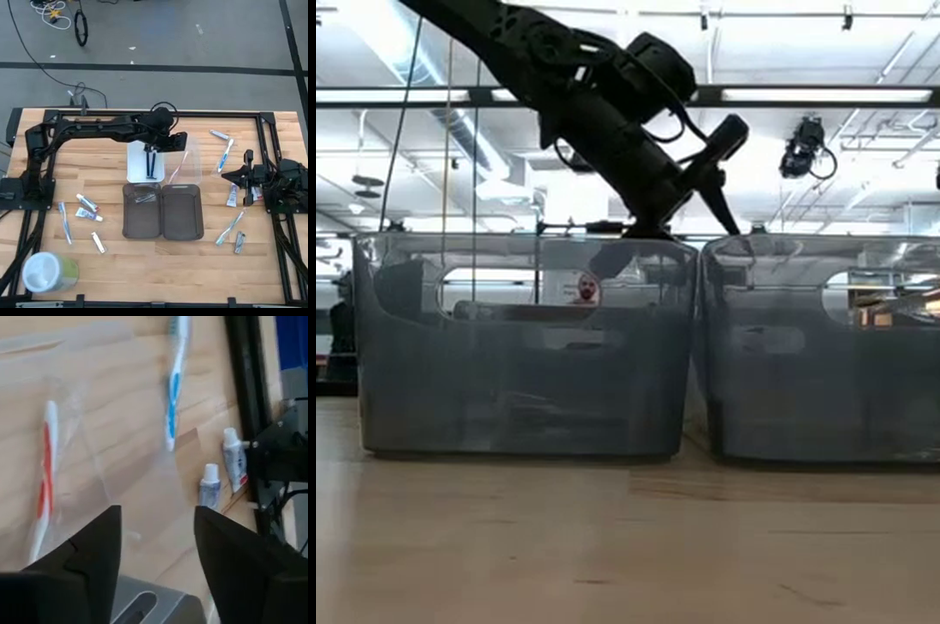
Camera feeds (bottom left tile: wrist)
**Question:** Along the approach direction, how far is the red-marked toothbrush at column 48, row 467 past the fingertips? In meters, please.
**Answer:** 0.106 m

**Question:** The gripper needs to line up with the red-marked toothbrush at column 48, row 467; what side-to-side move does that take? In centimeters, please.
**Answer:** left: 7.7 cm

